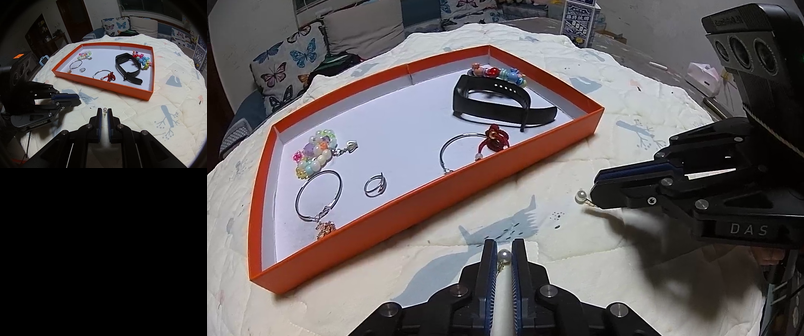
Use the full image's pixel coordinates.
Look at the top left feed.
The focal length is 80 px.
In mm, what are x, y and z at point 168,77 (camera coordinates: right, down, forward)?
(154, -29, 144)

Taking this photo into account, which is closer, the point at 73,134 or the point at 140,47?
the point at 73,134

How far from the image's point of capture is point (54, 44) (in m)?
2.24

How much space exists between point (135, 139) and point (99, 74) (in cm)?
16.9

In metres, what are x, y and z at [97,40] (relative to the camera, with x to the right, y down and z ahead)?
(-0.037, -0.281, 0.393)

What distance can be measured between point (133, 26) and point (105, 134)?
186.6 cm

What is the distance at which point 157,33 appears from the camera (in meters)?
1.07

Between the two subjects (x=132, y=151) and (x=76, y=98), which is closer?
(x=132, y=151)

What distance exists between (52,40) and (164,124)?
259.5cm

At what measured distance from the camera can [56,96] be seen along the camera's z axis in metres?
0.14

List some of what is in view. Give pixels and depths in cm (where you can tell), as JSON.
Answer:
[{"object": "black watch band", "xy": [128, 67]}, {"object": "small blue watch", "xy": [44, 60], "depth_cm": 40.7}, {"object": "orange tray", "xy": [124, 89], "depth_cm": 13.5}]

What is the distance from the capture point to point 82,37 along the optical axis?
1.99 m

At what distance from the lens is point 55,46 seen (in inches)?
90.96

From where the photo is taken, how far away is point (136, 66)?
0.19 meters

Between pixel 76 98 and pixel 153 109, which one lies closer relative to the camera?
pixel 153 109

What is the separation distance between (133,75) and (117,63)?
46mm

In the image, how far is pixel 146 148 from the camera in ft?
0.15

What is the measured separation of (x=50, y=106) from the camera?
0.368 feet
